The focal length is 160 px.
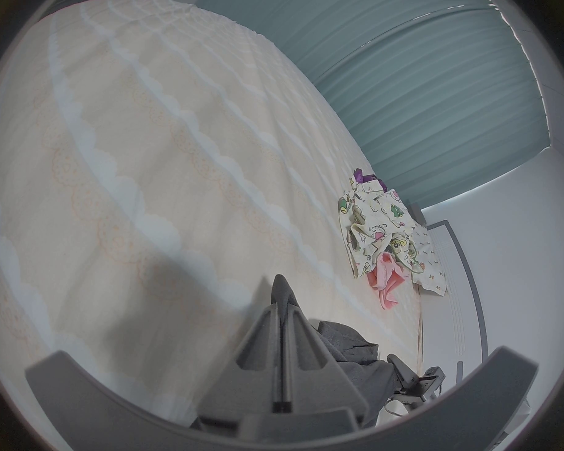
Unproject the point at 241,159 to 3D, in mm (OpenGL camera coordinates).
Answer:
(-37, 61, -137)

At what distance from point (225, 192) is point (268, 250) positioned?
56mm

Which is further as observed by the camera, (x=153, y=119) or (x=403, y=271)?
(x=403, y=271)

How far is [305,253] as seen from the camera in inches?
6.17

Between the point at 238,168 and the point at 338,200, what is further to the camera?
the point at 338,200

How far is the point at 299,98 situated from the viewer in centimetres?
35.6

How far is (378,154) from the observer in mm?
1264

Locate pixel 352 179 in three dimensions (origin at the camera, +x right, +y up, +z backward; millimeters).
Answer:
(187, 123, -394)

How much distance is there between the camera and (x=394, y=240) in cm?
28.2

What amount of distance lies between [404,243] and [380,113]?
1.354 m

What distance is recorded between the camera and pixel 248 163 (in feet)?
0.465

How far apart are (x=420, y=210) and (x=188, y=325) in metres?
2.050

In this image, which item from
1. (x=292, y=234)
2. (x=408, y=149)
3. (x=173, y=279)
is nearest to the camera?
(x=173, y=279)

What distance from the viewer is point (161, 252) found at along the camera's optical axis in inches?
2.86

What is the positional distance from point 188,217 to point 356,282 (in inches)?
9.32

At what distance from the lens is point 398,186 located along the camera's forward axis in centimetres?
139.9

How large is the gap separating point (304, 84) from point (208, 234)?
0.791 metres

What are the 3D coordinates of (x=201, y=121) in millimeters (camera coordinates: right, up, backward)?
(-71, 93, -116)

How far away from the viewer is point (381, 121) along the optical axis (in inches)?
42.05

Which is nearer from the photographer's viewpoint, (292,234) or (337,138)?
(292,234)

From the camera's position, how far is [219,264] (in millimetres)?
94

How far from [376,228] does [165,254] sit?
336 mm

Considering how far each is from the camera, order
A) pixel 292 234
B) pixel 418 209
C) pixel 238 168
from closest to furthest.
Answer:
pixel 238 168 < pixel 292 234 < pixel 418 209
